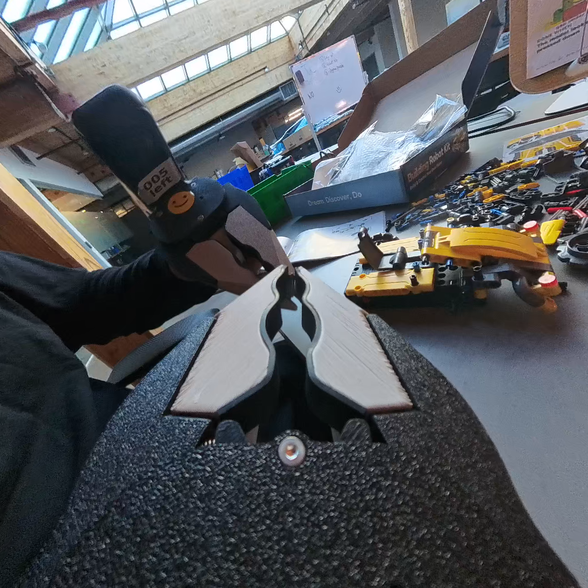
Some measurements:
What distance separates the spot at (20, 225) from the camera?
a) 27.3 inches
b) 16.6 inches
c) 10.1 inches
a) 27.3 inches
need distance the spot at (454, 230) to the spot at (198, 301)
a) 12.9 inches
b) 7.9 inches
a) 12.9 inches
What distance separates the spot at (289, 586) from the camera?
a) 0.9 inches
b) 1.4 inches
c) 0.6 inches
d) 0.4 inches
b) 1.4 inches
How far is the spot at (454, 230) from me, looking through this camera?
a) 75.5 inches
b) 16.5 inches
c) 7.7 inches
d) 35.3 inches
c) 7.7 inches
Going by depth from the camera, is the spot at (198, 301) the nearer one relative to the spot at (66, 359)?
a) No
b) Yes
a) No
Depth check: which is nearer the camera, the spot at (225, 194) or the spot at (45, 106)?
a) the spot at (45, 106)
b) the spot at (225, 194)
b) the spot at (225, 194)
Compute the norm of the vector from the spot at (289, 586) to the spot at (20, 225).
a) 61.6 inches
b) 40.9 inches
b) 40.9 inches
Work out how far the spot at (225, 194) is from the spot at (66, 359).
a) 23.6 inches
b) 14.9 inches
c) 37.6 inches
d) 9.3 inches
d) 9.3 inches
